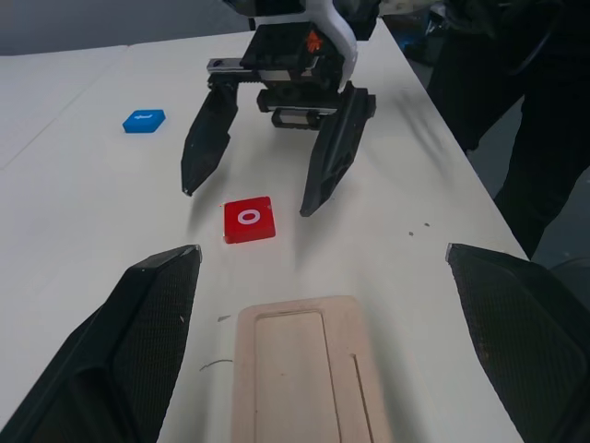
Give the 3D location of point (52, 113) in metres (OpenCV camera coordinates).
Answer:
(-0.293, -0.136, 0.434)

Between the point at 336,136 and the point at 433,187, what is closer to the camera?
the point at 336,136

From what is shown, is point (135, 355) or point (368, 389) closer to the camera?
point (135, 355)

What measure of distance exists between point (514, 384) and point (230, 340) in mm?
141

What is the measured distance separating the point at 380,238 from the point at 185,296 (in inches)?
6.49

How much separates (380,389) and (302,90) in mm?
164

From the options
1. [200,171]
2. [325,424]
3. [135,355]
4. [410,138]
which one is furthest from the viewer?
[410,138]

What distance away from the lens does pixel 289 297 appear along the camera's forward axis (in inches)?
8.06

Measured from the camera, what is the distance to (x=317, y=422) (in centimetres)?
15.4

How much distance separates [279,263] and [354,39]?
0.14 meters

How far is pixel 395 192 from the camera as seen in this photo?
0.881 ft

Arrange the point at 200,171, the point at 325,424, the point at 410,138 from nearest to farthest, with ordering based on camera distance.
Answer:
the point at 325,424 → the point at 200,171 → the point at 410,138

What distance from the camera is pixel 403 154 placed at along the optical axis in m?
0.30

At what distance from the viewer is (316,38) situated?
0.614ft

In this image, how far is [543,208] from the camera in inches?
31.35

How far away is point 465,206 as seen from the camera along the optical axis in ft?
0.83

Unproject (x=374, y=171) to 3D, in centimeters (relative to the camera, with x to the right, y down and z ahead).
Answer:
(6.3, -4.3, 28.9)

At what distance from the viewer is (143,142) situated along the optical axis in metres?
0.35

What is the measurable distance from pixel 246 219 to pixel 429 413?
0.15m

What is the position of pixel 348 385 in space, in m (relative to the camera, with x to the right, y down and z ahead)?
(0.024, 0.072, 0.164)

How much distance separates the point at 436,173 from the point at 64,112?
0.43 meters

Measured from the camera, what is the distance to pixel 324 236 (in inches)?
9.39

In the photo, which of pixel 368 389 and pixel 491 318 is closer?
pixel 491 318
